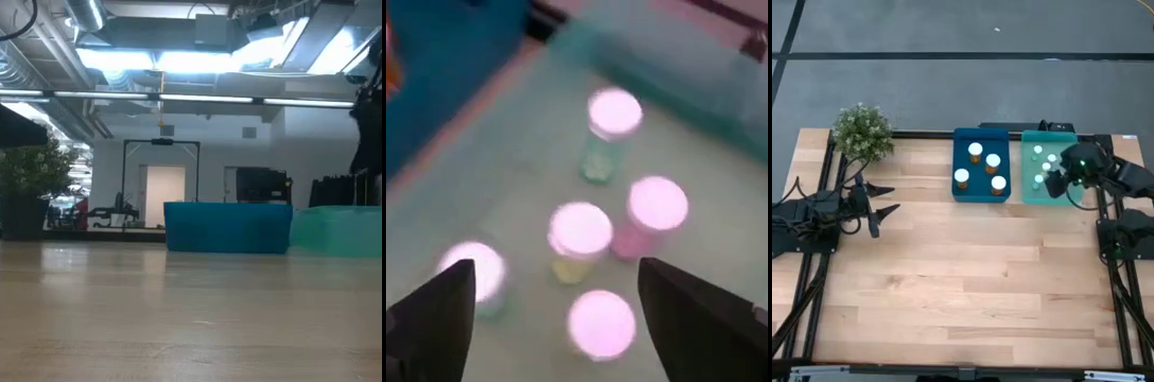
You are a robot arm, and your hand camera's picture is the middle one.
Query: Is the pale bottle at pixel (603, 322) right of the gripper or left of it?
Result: right
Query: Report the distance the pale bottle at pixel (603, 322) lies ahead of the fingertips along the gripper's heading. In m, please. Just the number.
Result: 0.040
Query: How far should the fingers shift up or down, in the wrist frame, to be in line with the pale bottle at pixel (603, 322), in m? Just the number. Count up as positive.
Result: -0.045
